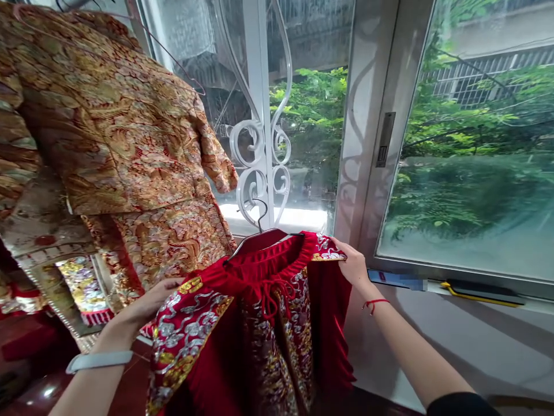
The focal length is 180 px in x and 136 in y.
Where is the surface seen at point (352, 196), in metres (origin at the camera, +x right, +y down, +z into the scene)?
(0.249, -0.051, 0.611)

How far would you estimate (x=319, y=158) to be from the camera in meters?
2.943

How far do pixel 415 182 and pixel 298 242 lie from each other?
2.611 meters

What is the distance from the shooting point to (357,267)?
1.378 feet

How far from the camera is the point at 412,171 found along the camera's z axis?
246.2 cm

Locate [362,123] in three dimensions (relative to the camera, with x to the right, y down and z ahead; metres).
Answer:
(0.235, -0.310, 0.510)

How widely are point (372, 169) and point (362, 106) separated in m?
0.226

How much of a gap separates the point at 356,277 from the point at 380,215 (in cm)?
31.3

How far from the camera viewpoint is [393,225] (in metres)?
2.076

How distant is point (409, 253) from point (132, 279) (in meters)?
0.847

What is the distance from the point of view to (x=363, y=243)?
67.3 cm

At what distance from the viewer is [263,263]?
39.7cm

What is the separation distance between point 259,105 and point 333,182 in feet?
1.340

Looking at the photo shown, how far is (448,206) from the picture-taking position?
6.589ft

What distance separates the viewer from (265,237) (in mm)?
359

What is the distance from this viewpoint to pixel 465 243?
585 millimetres

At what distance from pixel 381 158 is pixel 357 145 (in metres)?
0.088

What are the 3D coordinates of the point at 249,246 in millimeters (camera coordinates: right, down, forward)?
(-51, 93, 341)
